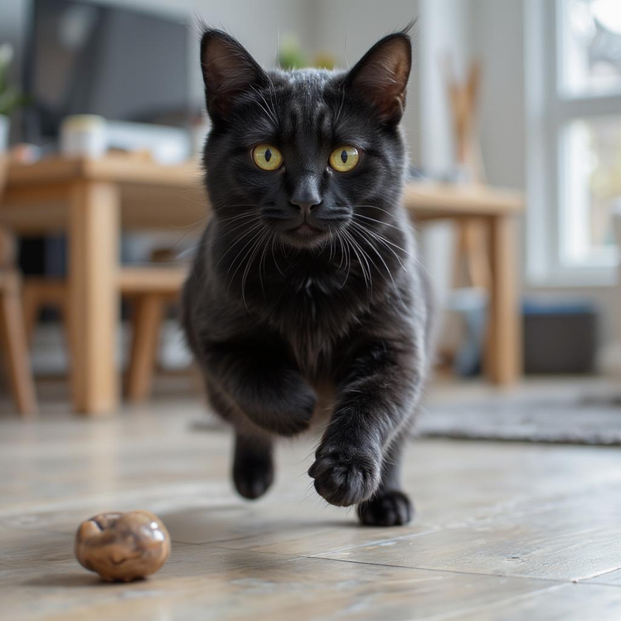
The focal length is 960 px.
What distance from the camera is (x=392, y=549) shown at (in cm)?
114

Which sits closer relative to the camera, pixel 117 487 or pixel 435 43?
pixel 117 487

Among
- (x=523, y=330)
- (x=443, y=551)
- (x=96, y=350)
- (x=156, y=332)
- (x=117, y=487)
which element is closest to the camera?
(x=443, y=551)

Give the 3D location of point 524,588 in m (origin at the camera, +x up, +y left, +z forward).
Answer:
(-0.27, -0.21, 0.92)

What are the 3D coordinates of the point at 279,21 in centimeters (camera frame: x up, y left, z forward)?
(188, 20, 623)

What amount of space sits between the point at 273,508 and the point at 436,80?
485 cm

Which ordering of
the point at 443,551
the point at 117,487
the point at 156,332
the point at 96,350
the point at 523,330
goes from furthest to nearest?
the point at 523,330 > the point at 156,332 > the point at 96,350 > the point at 117,487 > the point at 443,551

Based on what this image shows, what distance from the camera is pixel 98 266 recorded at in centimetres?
317

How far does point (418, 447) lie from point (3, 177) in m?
1.81

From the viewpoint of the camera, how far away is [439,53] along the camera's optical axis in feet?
19.3

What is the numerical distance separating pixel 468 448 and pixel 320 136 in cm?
123

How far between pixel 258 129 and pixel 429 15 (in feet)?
16.2

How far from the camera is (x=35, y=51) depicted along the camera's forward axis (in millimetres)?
4711

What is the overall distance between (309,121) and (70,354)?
7.72 ft

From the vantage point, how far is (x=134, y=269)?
355 centimetres

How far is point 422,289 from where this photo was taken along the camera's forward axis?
1527 millimetres

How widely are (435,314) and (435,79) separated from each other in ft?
14.5

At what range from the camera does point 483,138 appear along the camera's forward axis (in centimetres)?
611

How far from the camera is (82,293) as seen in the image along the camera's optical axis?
124 inches

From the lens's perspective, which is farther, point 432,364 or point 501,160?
point 501,160

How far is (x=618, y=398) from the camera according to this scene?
328 cm

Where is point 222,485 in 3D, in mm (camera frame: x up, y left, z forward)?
(-321, 162, 1753)

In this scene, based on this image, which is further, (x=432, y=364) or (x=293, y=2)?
(x=293, y=2)
